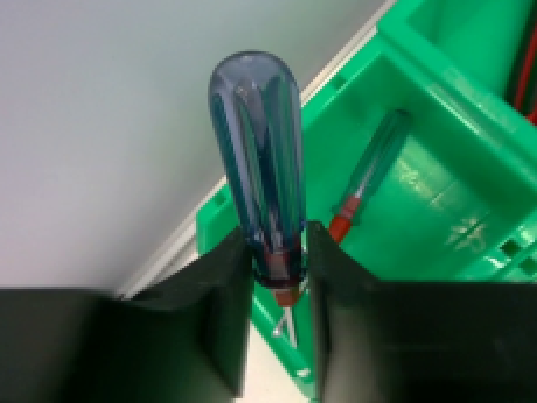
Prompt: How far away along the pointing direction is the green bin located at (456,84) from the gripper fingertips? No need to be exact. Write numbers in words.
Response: Six centimetres.

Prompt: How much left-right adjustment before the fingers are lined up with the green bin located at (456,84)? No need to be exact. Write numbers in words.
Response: Right eight centimetres.

